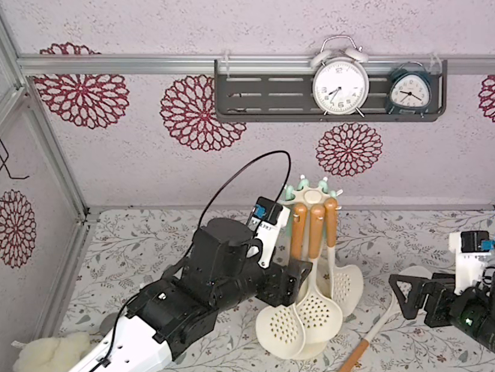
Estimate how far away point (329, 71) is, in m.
0.890
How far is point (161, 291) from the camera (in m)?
0.521
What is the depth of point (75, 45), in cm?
93.1
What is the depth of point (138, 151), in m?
1.134
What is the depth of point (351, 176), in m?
1.217
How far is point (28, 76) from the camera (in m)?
0.953
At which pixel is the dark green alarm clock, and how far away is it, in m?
(411, 92), 0.915 m
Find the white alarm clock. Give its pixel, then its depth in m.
(341, 82), 0.889 m
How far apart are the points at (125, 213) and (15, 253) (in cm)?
32.0
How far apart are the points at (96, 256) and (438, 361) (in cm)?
85.2
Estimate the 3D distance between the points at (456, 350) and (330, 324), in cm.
30.2
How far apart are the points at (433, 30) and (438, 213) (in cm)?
49.3
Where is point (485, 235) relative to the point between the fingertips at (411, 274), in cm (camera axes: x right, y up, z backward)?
7.0, 6.1, 10.8
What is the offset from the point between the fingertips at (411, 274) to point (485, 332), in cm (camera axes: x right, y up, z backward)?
5.3, -6.8, 14.4
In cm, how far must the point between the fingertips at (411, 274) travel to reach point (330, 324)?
21.8
